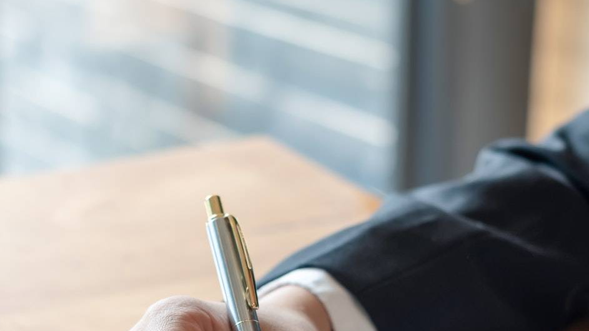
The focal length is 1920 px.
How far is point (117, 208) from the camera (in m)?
1.12
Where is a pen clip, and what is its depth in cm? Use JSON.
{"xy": [246, 264], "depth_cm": 79.3}
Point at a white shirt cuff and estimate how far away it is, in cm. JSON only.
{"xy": [341, 319], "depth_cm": 85.5}
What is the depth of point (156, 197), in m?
1.14
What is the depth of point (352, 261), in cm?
87.9
